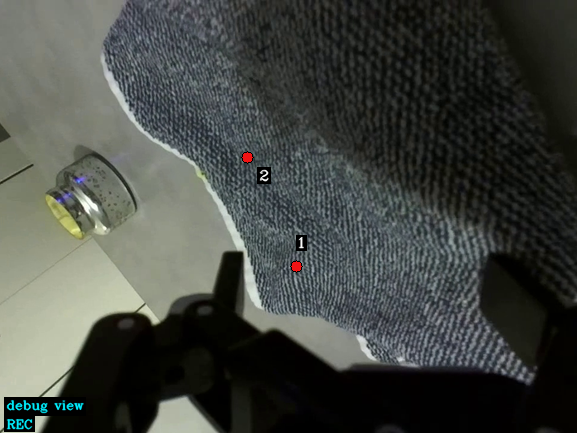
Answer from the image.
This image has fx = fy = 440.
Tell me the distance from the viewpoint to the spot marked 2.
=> Roughly 25.0 cm
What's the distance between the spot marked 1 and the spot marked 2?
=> Roughly 7.6 cm
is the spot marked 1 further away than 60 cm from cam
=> No
